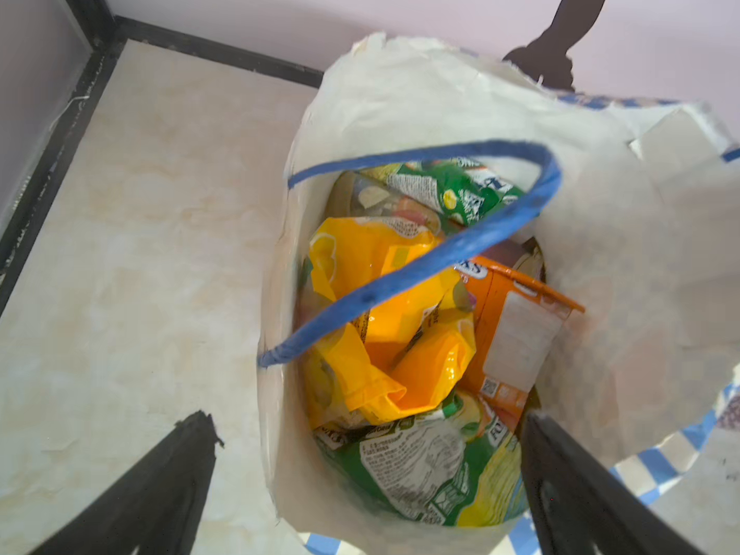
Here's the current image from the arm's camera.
> Do I correct left or right to get aligned with the yellow snack packet at column 383, row 357?
right
> How much distance separates the camera from the yellow snack packet at column 383, row 357 (m)?
Its depth is about 0.204 m.
> Am I, at my fingertips, closer than 0.2 m to the green packet at column 436, row 463?
Yes.
